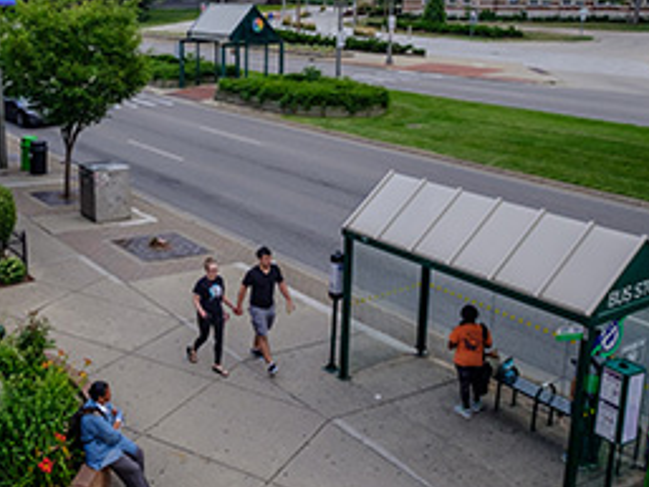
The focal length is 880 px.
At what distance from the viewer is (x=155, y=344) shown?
39.7 ft

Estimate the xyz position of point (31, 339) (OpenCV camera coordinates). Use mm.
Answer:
(-3403, 1127, 9887)

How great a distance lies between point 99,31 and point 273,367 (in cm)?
1029

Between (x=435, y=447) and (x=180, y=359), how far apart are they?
3.63 metres

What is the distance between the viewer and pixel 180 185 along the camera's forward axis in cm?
2303

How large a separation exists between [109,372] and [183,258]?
216 inches

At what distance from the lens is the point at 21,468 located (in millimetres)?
7567

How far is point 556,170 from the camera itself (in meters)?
25.6

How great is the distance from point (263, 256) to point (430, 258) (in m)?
2.21

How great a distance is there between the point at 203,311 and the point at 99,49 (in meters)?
9.73

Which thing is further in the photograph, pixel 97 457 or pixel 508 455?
pixel 508 455

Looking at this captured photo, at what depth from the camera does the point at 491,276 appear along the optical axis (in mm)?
9339

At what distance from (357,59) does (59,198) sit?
134ft

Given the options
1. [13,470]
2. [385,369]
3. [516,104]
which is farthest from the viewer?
[516,104]

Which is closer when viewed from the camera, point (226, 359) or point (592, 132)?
point (226, 359)

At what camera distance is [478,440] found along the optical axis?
10.0 m

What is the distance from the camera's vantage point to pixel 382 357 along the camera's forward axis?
12085 millimetres

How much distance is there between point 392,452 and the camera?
958 centimetres

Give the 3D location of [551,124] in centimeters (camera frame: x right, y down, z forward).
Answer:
(788, -423, 3307)

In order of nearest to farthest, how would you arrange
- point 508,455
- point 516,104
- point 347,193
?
point 508,455
point 347,193
point 516,104

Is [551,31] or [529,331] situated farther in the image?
[551,31]

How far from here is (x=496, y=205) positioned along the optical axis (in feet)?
33.1

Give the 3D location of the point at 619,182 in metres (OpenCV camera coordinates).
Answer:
(7.39, -1.56, 24.15)
